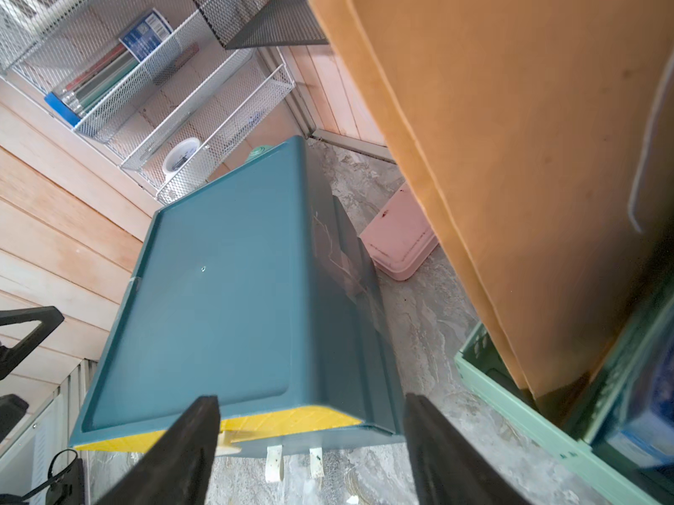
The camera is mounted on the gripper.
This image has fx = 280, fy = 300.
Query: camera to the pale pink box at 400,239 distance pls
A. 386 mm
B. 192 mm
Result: A.
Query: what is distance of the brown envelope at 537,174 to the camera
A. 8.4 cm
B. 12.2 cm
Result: B.
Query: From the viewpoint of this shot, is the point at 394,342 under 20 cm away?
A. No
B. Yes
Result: A.
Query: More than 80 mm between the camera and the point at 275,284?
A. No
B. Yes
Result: B.
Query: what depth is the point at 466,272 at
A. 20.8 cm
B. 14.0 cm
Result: B.
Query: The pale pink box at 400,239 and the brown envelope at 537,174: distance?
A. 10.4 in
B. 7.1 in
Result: A.
